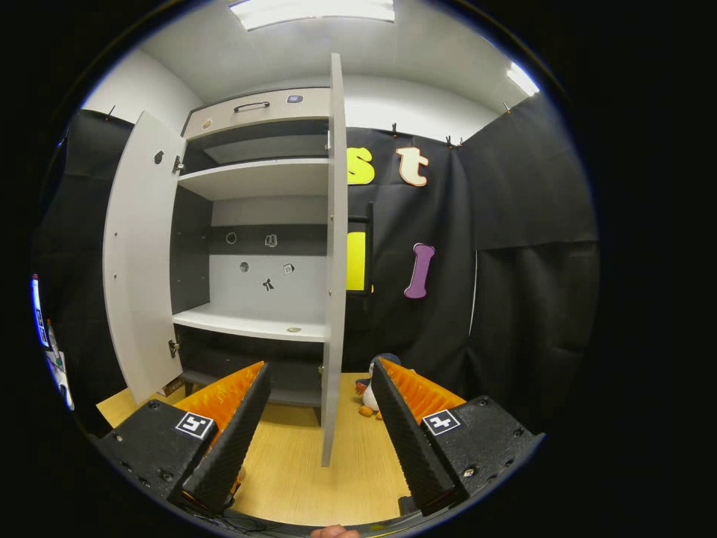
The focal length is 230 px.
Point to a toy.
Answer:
[369, 397]

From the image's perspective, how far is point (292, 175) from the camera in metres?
0.524

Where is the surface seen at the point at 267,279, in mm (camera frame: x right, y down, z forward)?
(-320, 41, 753)

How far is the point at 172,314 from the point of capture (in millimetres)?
470

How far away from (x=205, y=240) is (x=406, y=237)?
0.889 metres

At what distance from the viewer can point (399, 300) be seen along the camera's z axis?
1090mm

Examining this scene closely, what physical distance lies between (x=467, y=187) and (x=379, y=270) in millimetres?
840

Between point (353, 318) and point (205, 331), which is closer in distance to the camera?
point (205, 331)

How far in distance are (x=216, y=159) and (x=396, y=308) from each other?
1.088 metres

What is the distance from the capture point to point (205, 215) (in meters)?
0.648

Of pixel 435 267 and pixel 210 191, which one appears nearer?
pixel 210 191

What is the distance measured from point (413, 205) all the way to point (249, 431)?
46.60 inches

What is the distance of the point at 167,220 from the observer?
1.416ft

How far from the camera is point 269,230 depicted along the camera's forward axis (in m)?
0.748

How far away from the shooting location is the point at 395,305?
1086mm

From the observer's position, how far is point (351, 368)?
1.037 metres

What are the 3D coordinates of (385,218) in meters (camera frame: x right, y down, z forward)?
(0.136, -0.277, 1.072)

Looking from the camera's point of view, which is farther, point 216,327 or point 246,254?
point 246,254
